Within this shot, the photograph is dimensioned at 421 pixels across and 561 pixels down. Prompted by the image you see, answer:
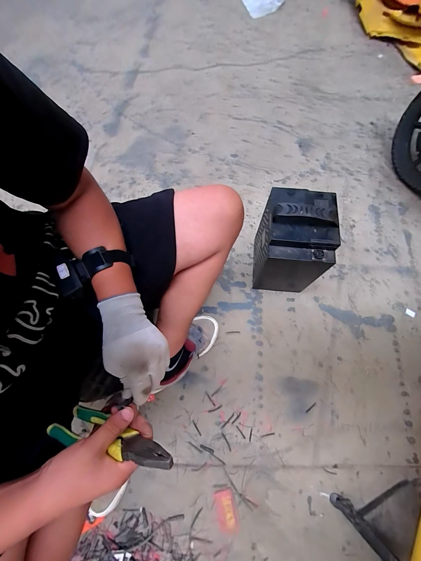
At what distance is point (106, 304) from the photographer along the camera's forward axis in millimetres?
349

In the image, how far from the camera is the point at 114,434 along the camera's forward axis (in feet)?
0.981

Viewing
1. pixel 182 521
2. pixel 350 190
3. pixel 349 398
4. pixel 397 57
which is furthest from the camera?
pixel 397 57

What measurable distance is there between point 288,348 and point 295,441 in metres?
0.241

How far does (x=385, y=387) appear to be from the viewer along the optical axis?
0.688 m

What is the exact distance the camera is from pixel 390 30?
1.155m

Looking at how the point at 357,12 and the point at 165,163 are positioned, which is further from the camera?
the point at 357,12

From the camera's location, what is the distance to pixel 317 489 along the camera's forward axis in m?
0.613

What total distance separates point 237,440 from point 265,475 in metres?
0.105

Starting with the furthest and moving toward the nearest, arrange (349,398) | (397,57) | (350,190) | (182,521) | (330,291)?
(397,57)
(350,190)
(330,291)
(349,398)
(182,521)

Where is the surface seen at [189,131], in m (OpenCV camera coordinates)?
(-0.085, -0.600, 0.972)

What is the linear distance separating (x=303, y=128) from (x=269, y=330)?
85.5 centimetres

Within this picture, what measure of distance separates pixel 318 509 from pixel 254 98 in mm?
1436

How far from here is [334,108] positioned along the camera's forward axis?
3.455ft

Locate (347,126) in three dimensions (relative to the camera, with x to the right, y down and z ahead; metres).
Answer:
(0.569, -0.641, 1.007)

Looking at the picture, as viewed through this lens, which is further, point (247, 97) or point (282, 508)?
point (247, 97)

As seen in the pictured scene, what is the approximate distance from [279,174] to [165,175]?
1.416 ft

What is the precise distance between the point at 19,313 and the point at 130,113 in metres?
0.993

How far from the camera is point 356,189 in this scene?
90.6cm

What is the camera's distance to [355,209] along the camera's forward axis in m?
0.881

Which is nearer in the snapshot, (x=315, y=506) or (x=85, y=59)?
(x=315, y=506)

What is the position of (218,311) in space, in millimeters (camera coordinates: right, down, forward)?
(24, 99, 767)

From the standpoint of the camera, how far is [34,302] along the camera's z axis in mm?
333
